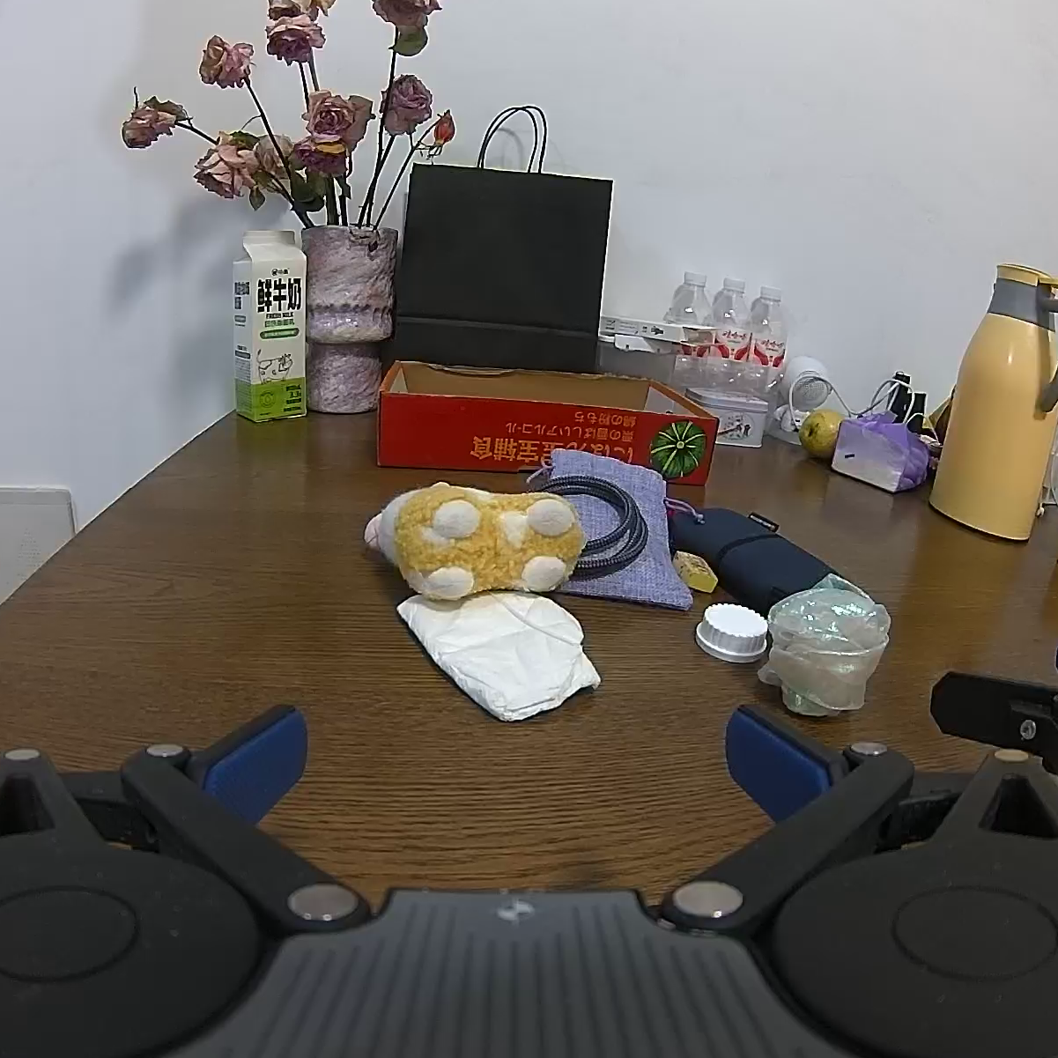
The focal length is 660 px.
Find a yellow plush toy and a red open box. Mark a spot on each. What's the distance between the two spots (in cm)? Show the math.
Yellow plush toy: at (482, 539), depth ≈ 33.7 cm
Red open box: at (548, 429), depth ≈ 60.5 cm
Gap in the image plane ≈ 11.6 cm
Depth gap = 60.5 − 33.7 = 26.8 cm
Total distance = √(gap in the image plane² + depth gap²) = √(11.6² + 26.8²) = 29.2 cm
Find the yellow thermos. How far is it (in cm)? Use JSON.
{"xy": [1002, 403], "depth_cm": 57.0}
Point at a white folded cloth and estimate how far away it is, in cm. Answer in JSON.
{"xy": [499, 645], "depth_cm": 31.9}
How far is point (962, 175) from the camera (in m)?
0.828
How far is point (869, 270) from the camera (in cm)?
89.8
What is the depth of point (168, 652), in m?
0.299
